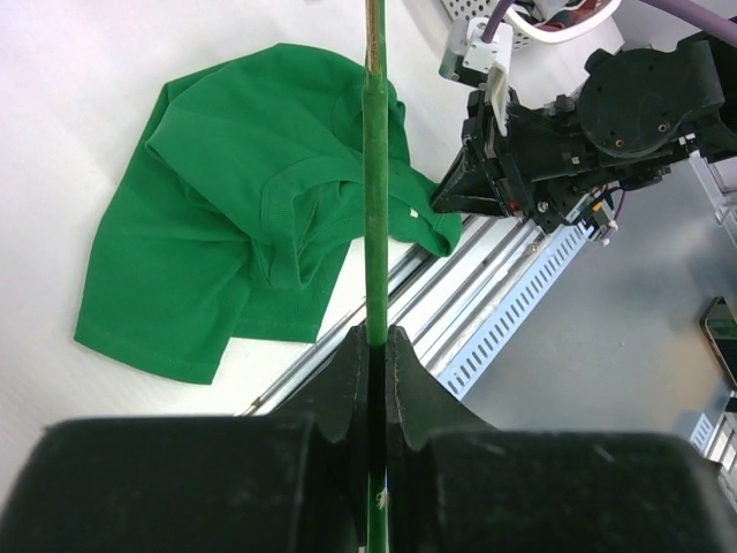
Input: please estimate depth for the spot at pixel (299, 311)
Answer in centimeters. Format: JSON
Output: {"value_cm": 39.4}
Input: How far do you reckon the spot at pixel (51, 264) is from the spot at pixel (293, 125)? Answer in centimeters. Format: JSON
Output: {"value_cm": 21.0}
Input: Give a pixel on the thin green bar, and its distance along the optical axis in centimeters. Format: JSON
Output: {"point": [374, 207], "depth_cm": 11.2}
